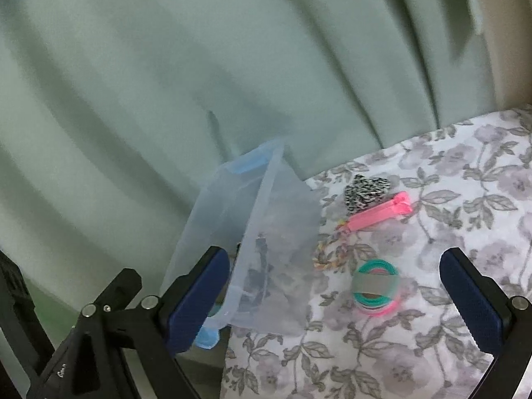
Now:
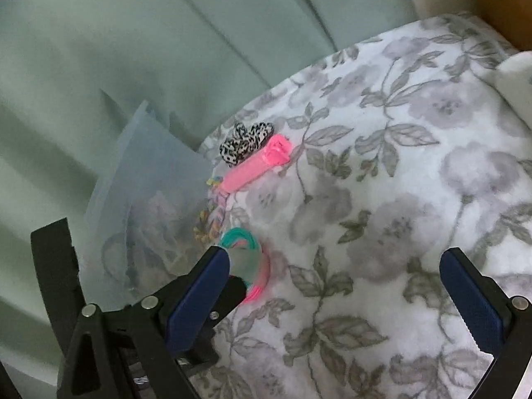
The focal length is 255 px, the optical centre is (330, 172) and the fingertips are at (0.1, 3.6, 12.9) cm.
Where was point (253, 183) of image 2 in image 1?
[376, 226]
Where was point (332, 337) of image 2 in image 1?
[454, 329]
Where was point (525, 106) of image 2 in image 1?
out of view
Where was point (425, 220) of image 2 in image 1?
[510, 255]
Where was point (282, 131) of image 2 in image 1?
[399, 188]
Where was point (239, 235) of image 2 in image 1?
[379, 265]
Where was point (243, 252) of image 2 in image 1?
[385, 277]
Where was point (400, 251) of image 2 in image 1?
[497, 273]
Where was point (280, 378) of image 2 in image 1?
[409, 367]
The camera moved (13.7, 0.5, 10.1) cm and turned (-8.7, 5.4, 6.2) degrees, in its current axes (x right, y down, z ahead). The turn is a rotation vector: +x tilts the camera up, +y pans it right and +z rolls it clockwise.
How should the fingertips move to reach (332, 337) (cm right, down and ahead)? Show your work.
Match in image 1: (454, 329)
Lens distortion: too large to triangulate
Depth by eye ≈ 16.5 cm
Right of the camera ≈ 0.1 cm
Down from the camera ≈ 12.6 cm
From the fingertips = (right, down, depth) - fingertips = (0.1, 12.6, 16.5) - (0.1, 3.6, 12.9) = (0.0, 9.0, 3.6) cm
Between the fingers? no
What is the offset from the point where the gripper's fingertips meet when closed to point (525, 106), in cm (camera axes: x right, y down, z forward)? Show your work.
Match in image 1: out of view, so can't triangulate
Depth by eye ≈ 14.9 cm
Right of the camera ≈ 15.0 cm
Down from the camera ≈ -5.0 cm
From the fingertips = (right, down, depth) - fingertips = (15.0, -5.0, 14.9) - (0.1, 3.6, 12.9) = (14.9, -8.6, 2.0) cm
Between the fingers? no
